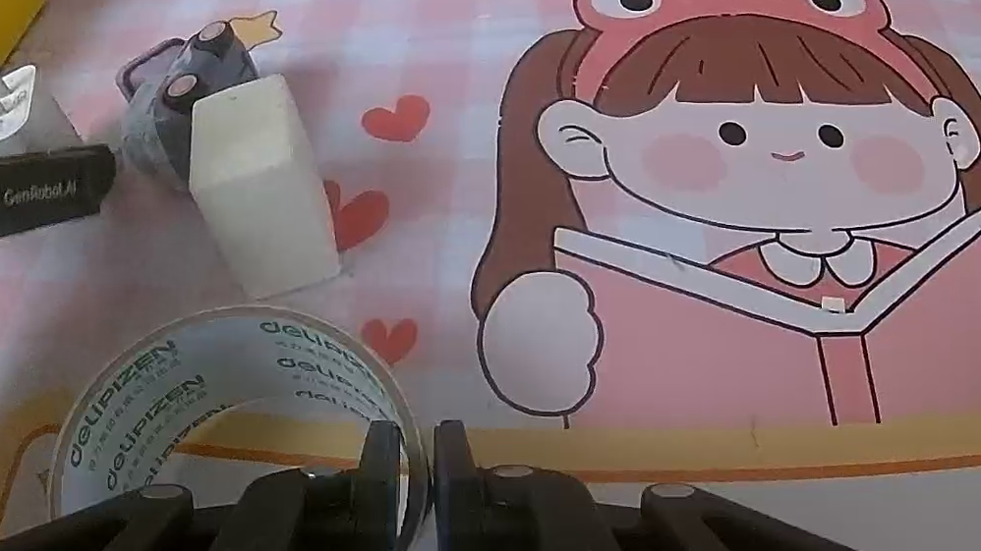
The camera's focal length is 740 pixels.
**How wide is the small white block at pixel column 257, row 190 from the gripper's point of view, in centimetres? Digits only.**
3

**Guess how far the small white block at pixel column 257, row 190 is from the lens. In centimetres, please. Digits only.**
19

**Tell me how long the small white block at pixel column 257, row 190 is, end to end. In centimetres, please. Digits only.**
6

